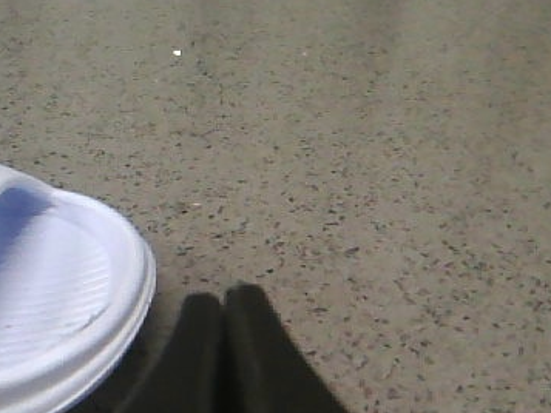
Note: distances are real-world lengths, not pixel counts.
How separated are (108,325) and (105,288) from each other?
22 millimetres

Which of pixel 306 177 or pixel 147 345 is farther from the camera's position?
pixel 306 177

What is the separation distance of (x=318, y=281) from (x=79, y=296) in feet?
0.268

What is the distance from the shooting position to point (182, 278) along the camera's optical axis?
0.820 feet

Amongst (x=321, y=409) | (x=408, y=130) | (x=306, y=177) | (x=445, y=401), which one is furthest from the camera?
(x=408, y=130)

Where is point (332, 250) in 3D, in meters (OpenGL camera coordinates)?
(0.020, -0.015, -0.269)

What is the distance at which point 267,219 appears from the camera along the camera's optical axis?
0.927 feet

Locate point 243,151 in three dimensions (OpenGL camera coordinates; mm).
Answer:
(-14, 24, -327)

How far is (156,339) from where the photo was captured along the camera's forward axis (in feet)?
0.738

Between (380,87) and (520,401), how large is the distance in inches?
8.41

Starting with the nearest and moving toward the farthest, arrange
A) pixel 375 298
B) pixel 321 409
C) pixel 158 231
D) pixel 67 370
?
pixel 321 409, pixel 67 370, pixel 375 298, pixel 158 231

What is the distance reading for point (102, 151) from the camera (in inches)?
12.61

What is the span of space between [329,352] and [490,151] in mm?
154

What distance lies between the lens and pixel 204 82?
0.389m

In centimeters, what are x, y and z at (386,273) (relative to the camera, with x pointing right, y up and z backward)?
(3.7, -2.2, -25.9)

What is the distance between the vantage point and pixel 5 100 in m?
0.357

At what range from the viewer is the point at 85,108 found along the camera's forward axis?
0.355 meters

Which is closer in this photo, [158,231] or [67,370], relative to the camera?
[67,370]

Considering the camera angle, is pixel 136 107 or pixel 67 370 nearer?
pixel 67 370

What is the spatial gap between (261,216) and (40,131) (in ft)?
0.385

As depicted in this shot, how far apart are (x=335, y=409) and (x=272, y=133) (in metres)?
0.267

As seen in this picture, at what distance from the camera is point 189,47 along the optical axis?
17.01 inches

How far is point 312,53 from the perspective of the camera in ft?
1.424
